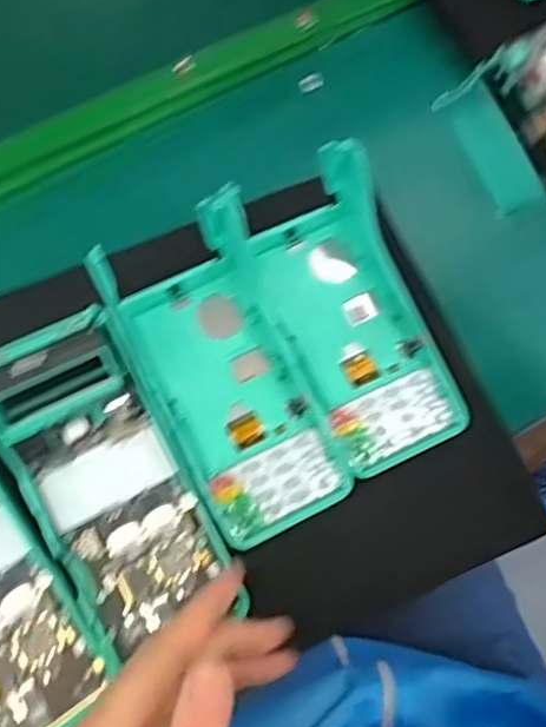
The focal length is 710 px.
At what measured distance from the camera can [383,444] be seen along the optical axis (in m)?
0.39

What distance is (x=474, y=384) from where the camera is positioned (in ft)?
1.35

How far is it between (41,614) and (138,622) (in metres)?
0.05

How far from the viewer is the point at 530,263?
0.49 meters

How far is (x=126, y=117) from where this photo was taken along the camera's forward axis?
45.6 centimetres

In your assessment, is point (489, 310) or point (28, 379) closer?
point (28, 379)

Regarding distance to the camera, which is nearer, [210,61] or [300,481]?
[300,481]

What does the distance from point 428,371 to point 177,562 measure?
17.2cm

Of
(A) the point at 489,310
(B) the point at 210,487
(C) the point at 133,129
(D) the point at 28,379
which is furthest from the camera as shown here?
(A) the point at 489,310

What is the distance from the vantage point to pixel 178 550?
35.7 centimetres

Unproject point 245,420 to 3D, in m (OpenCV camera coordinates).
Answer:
(-0.015, 0.031, 0.388)

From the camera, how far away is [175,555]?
14.02 inches

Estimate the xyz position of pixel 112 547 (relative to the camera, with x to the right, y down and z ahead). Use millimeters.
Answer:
(-82, 94, 354)

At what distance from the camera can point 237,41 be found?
46.2cm

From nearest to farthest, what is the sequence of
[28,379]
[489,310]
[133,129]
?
1. [28,379]
2. [133,129]
3. [489,310]

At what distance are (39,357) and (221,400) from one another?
105 mm

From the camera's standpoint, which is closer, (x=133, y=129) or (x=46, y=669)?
(x=46, y=669)

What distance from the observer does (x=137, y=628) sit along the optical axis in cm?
34.4

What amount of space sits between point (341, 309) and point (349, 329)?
14 millimetres

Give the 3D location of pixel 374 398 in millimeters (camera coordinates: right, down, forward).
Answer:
(56, 20, 394)

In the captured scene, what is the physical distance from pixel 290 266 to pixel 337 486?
132 millimetres

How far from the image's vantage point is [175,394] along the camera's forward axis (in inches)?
15.28

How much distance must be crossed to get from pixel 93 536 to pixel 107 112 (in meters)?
0.27
